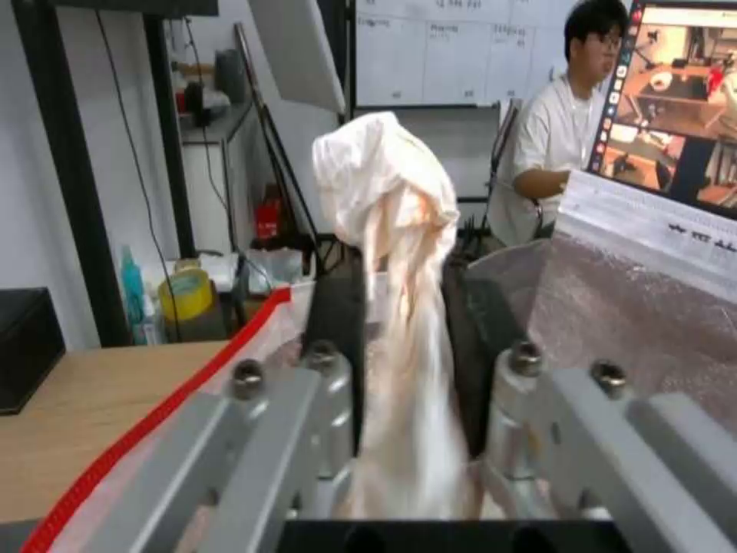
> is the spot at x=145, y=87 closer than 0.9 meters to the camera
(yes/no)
No
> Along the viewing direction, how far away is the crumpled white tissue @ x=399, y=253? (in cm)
13 centimeters
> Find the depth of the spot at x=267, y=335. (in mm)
205 millimeters
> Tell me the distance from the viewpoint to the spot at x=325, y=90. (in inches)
61 inches
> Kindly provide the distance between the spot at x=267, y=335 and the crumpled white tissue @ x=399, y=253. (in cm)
10 centimeters
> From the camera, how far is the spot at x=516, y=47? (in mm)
2568 millimeters
